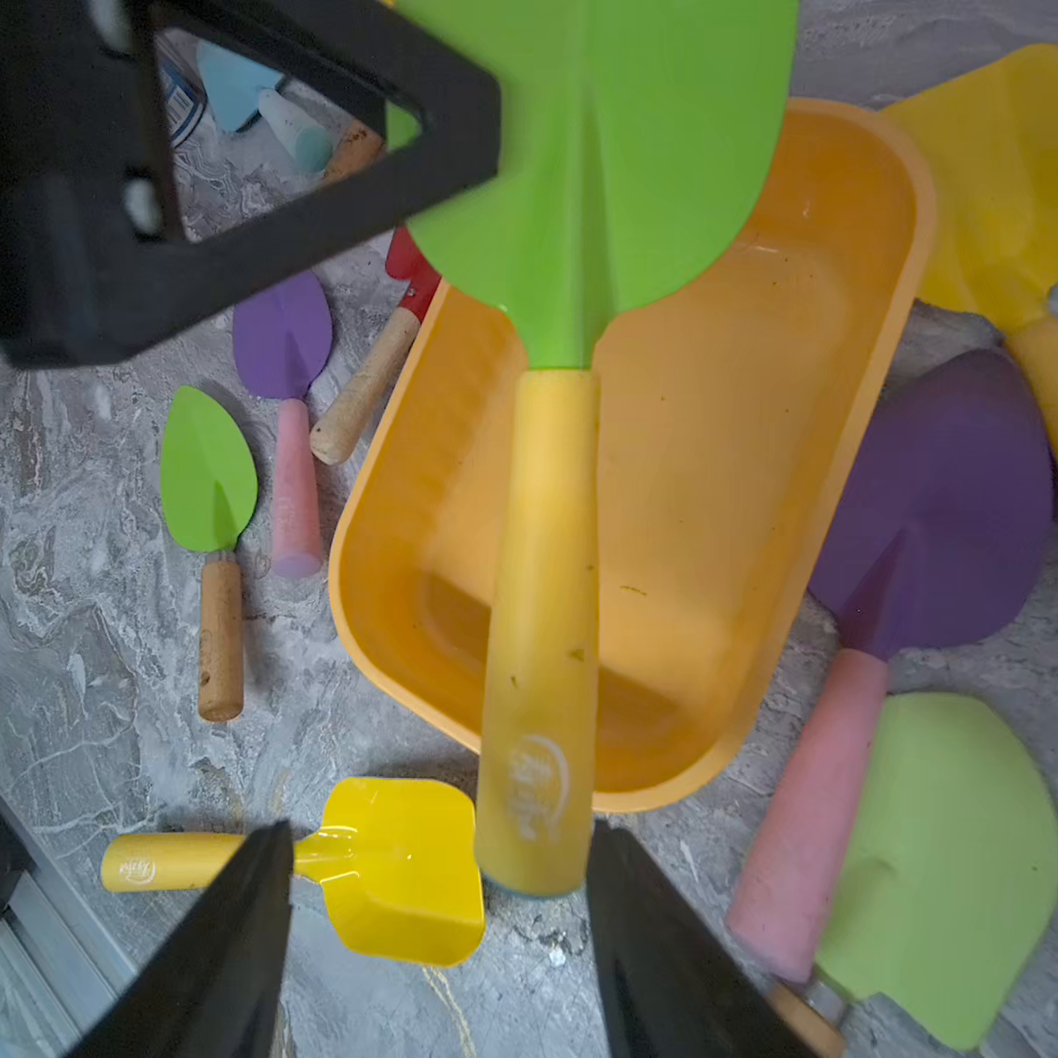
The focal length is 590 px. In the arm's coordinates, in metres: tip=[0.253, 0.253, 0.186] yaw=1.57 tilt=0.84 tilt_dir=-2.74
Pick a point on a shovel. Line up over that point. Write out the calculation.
Shovel: at (543, 478)
Spot straight below the gripper: (502, 830)
Offset right in the image ≈ 0.014 m
Offset up in the image ≈ 0.064 m
Image right, in the arm's axes = (cos(yaw), sin(yaw)) = (cos(1.57), sin(1.57)) = (0.001, 1.000)
Image up, in the arm's axes = (-sin(yaw), cos(yaw)) = (-1.000, 0.001)
Move = offset right * image right + offset up * image up = 0.014 * (0.001, 1.000) + 0.064 * (-1.000, 0.001) = (-0.064, 0.014) m
New position = tip + move = (0.253, 0.253) + (-0.064, 0.014) = (0.189, 0.267) m
Distance to move = sqrt((-0.064)^2 + 0.014^2) = 0.066 m
Lined up to begin with (within 0.02 m)? 0.066 >= 0.02, so no
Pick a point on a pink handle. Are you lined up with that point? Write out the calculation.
Pink handle: at (812, 810)
Spot straight below the gripper: (502, 830)
Offset right in the image ≈ 0.069 m
Offset up in the image ≈ -0.008 m, after correcting for the viewing angle (in raw pixels, the point is above the landing spot)
Image right, in the arm's axes = (cos(yaw), sin(yaw)) = (cos(1.57), sin(1.57)) = (0.001, 1.000)
Image up, in the arm's axes = (-sin(yaw), cos(yaw)) = (-1.000, 0.001)
Move = offset right * image right + offset up * image up = 0.069 * (0.001, 1.000) + (-0.008) * (-1.000, 0.001) = (0.008, 0.069) m
New position = tip + move = (0.253, 0.253) + (0.008, 0.069) = (0.261, 0.322) m
Distance to move = sqrt(0.008^2 + 0.069^2) = 0.069 m
Lined up (within 0.02 m)? 0.069 >= 0.02, so no
